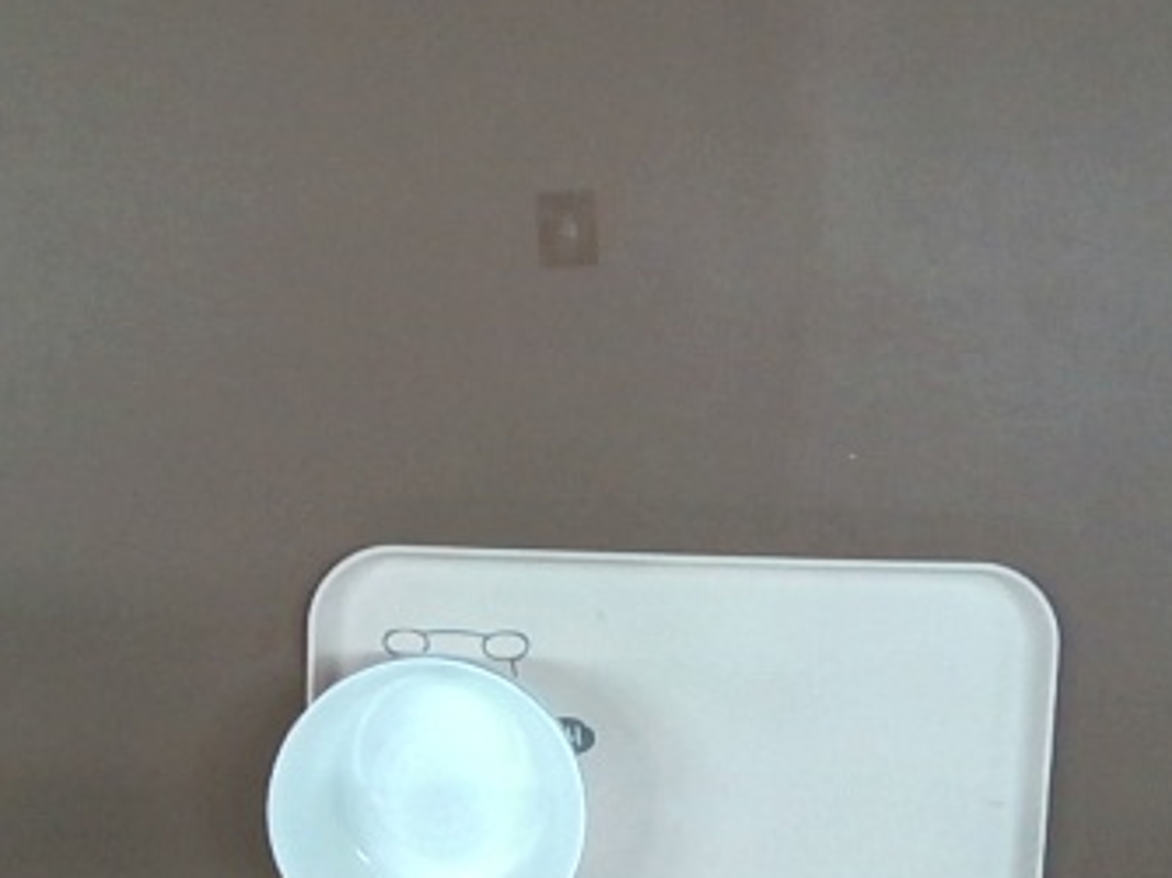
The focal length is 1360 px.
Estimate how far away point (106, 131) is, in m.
0.537
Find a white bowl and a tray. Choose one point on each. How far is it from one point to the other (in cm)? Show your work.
White bowl: pixel (425, 802), depth ≈ 55.1 cm
Tray: pixel (813, 739), depth ≈ 56.5 cm
Gap in the image plane ≈ 16.2 cm
Depth gap = 56.5 - 55.1 = 1.4 cm
Distance = √(gap in the image plane² + depth gap²) = √(16.2² + 1.4²) = 16.3 cm
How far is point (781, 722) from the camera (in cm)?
56.4
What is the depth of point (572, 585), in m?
0.557
